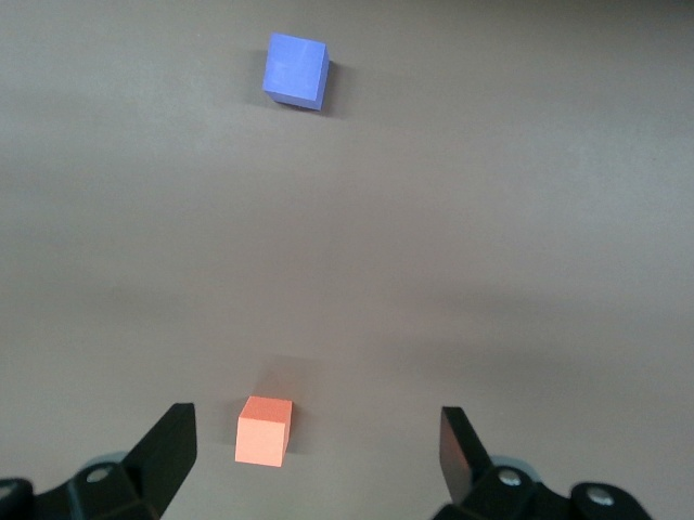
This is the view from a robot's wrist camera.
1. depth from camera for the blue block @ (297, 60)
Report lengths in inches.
Around 17.6 inches.
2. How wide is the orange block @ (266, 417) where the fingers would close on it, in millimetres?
Around 64 millimetres.
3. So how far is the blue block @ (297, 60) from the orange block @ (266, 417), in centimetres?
Around 42.8 centimetres.
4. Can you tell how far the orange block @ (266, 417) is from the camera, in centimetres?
Around 53.6 centimetres.
